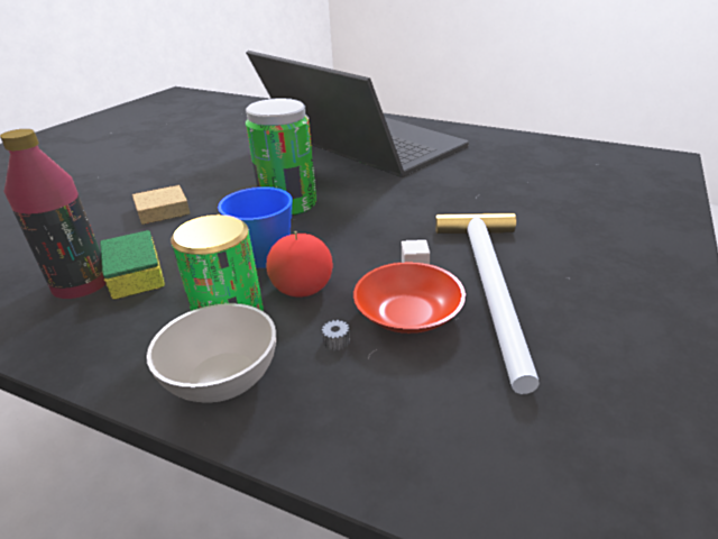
the block at x=415, y=252 or the can at x=217, y=262 farther away:
the block
the hammer at x=496, y=291 or the spot at pixel x=226, y=460 farther away:
the hammer at x=496, y=291
the bottle at x=52, y=218 or the spot at pixel x=519, y=359 farther away:
the bottle at x=52, y=218
